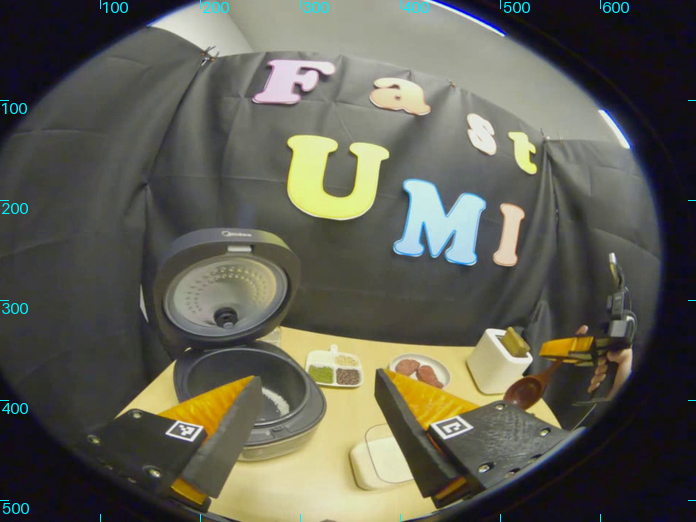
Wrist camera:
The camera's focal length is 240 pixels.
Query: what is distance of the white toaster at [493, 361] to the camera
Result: 57.9 centimetres
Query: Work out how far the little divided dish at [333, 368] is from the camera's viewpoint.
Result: 64.0 centimetres
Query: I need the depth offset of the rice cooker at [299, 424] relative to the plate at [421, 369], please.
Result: -41.3 centimetres
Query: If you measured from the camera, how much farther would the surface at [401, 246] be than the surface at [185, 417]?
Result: 77.3 centimetres
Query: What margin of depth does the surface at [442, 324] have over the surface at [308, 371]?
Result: 32.3 centimetres
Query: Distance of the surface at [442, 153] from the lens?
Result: 76.1 centimetres
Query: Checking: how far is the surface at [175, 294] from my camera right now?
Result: 28.4 centimetres
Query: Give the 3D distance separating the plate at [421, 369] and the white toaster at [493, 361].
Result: 25.7 centimetres
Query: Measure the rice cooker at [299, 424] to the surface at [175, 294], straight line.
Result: 30.5 centimetres
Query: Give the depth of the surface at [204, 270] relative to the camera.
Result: 30.4 centimetres
